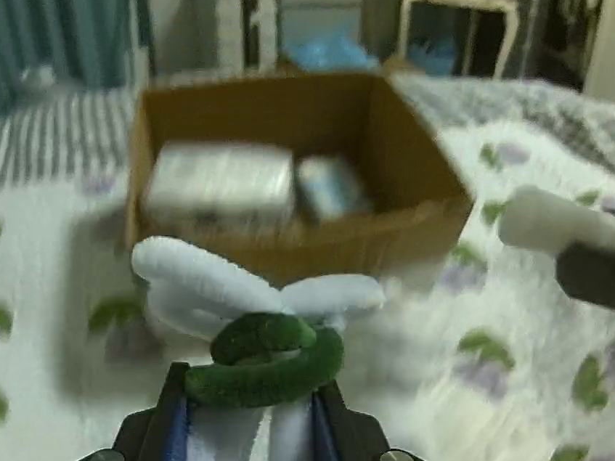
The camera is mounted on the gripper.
If the photo were mistakenly rotated 180 degrees and then flipped left-to-right, which side of centre would the plastic-wrapped white pack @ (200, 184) be on, left or right?
Answer:
left
To keep a napkin apart from the plastic-wrapped white pack, which side of the photo, left or right, should it be placed on?
Answer:
right
